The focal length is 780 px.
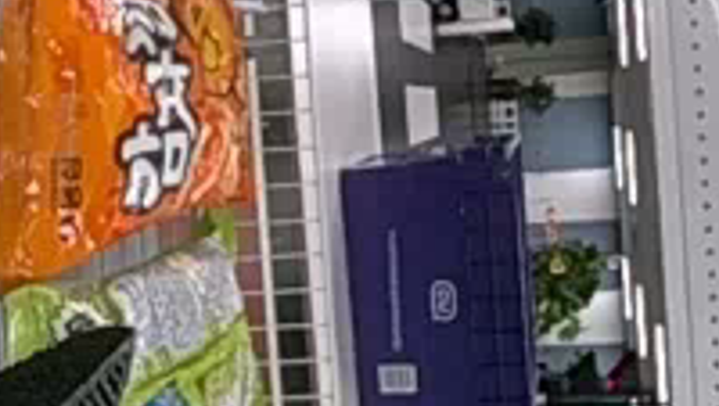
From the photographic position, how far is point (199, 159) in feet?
1.542

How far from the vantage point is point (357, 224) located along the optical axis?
1.467m

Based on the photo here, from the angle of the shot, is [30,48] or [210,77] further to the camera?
[210,77]

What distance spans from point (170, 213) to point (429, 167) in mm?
965

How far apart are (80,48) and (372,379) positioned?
1.195 m

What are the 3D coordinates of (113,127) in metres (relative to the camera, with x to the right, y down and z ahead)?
(-0.122, -0.039, 0.403)

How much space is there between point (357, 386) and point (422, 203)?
1.225 feet

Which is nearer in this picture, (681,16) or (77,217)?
(77,217)

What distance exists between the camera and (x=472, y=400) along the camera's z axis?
4.719 ft

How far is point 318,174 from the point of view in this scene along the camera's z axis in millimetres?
1371

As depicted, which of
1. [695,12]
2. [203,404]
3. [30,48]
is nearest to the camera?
[30,48]

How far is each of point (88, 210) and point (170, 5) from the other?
133 millimetres

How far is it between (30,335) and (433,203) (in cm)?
107.6

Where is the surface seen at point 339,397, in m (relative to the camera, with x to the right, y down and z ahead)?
(-0.029, 0.334, 1.410)

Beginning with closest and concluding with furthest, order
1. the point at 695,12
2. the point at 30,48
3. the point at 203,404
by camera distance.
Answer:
the point at 30,48
the point at 203,404
the point at 695,12

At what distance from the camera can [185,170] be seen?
18.09 inches

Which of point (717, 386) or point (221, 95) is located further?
point (717, 386)

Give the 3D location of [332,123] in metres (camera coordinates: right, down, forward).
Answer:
(-0.046, -0.146, 1.433)

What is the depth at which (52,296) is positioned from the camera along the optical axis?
388 millimetres

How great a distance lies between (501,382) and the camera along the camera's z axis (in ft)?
4.644

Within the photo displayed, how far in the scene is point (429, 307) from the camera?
1445 mm

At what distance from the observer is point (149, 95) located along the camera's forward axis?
16.71 inches

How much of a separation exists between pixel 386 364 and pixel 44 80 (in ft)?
3.881
